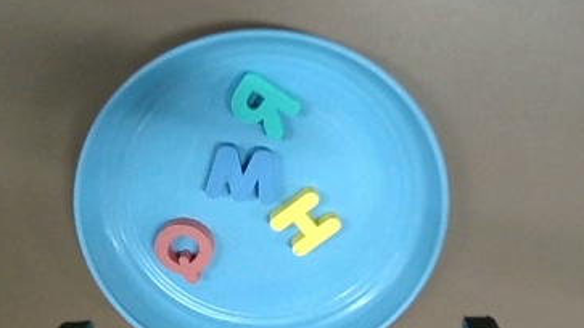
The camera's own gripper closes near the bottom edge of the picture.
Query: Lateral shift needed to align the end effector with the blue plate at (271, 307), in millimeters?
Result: 17 mm to the left.
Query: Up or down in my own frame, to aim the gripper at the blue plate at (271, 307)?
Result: Down.
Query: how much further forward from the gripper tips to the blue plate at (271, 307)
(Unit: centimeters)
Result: 19.0 cm.
